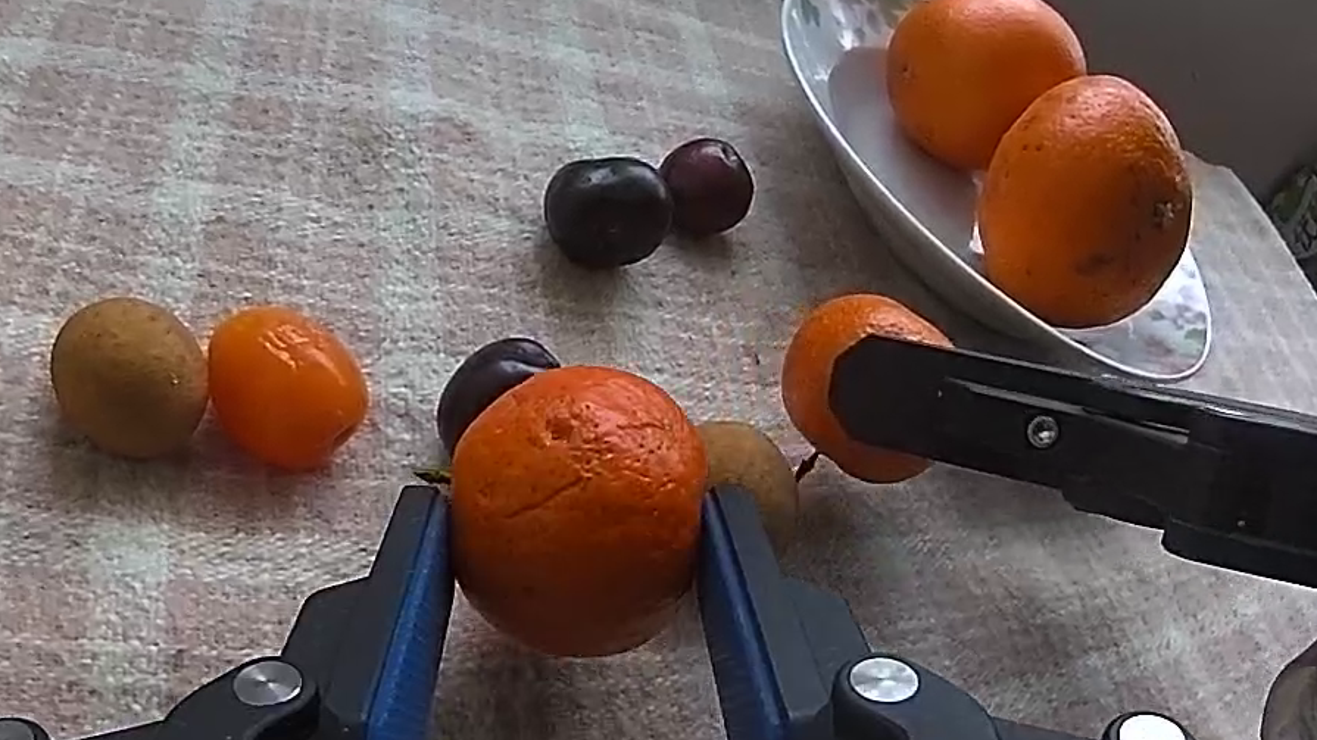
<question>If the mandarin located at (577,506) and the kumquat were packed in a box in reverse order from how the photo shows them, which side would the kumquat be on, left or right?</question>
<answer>right</answer>
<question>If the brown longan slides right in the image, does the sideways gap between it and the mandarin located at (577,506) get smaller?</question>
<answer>yes</answer>
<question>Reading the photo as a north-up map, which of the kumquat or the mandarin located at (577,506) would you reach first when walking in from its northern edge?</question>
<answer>the kumquat</answer>
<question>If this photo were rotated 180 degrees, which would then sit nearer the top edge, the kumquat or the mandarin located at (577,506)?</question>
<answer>the mandarin</answer>
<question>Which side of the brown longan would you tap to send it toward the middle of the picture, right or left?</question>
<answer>left</answer>
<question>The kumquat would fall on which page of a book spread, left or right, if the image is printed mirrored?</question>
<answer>right</answer>
